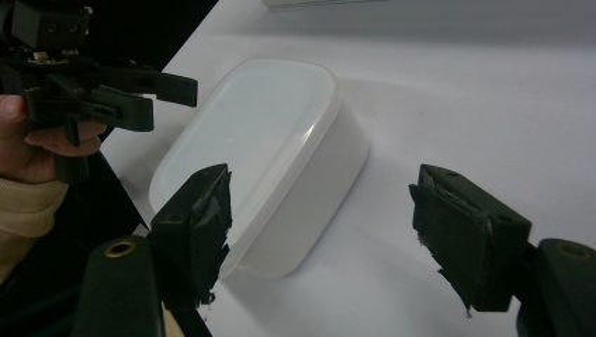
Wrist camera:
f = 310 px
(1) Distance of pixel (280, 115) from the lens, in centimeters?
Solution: approximately 16.8 centimeters
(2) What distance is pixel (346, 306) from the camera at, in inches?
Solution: approximately 6.4 inches
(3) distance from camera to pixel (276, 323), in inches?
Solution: approximately 7.1 inches
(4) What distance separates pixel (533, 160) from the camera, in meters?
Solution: approximately 0.148 meters
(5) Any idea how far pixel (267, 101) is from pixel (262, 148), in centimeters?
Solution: approximately 3.3 centimeters
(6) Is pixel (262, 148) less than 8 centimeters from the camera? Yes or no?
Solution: no
